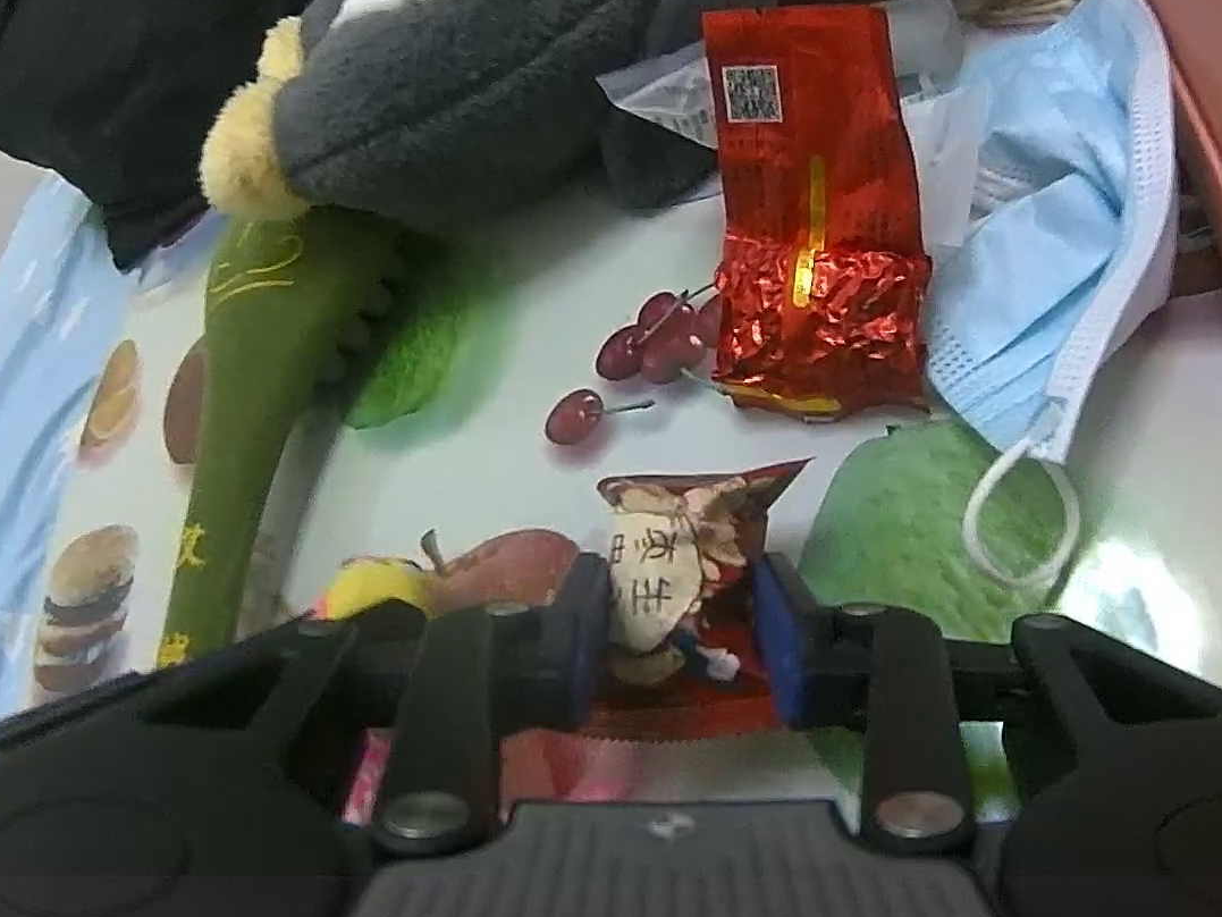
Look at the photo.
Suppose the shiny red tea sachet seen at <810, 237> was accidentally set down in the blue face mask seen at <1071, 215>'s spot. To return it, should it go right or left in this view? left
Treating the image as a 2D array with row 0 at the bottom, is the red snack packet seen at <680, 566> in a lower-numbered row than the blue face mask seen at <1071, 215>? yes
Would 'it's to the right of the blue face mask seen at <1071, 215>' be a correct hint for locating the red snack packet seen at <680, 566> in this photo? no
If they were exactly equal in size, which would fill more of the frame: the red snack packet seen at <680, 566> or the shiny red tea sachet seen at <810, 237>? the red snack packet
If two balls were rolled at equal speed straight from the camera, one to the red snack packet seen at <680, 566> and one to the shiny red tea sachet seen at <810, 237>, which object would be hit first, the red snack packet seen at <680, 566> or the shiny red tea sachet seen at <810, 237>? the red snack packet
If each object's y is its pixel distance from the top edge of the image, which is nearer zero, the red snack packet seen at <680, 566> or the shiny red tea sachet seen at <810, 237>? the shiny red tea sachet
